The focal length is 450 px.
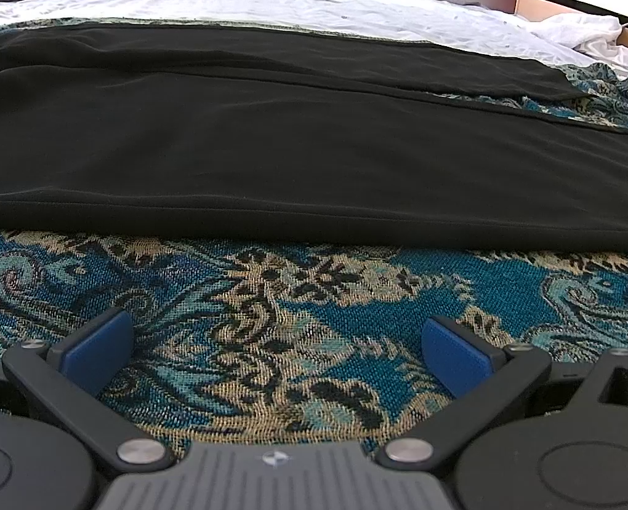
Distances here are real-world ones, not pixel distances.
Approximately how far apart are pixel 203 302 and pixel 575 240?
17.8 cm

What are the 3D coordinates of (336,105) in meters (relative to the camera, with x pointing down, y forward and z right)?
(-0.107, 0.321, 0.017)

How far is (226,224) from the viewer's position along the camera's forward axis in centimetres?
18.4

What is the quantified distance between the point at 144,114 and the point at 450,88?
0.950 feet

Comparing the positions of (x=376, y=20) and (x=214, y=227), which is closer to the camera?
(x=214, y=227)

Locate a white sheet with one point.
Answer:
(221, 2)

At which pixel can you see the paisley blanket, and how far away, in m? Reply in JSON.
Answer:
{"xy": [283, 309], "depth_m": 0.157}

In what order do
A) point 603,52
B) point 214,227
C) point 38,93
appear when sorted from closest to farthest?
point 214,227
point 38,93
point 603,52

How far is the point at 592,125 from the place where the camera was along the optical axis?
38.6 centimetres

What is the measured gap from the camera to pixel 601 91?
54.4cm

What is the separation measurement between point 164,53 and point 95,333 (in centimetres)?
30.8

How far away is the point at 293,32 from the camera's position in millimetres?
541

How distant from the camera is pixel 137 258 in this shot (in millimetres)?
168

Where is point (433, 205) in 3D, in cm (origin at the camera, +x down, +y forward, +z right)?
(-2.4, 22.5, 6.0)

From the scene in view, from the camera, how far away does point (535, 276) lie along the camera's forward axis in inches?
7.33

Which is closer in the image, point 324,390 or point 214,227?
point 324,390

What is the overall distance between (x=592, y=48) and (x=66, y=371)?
1.171 m

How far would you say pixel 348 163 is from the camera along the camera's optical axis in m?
0.251

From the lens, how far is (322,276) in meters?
0.173
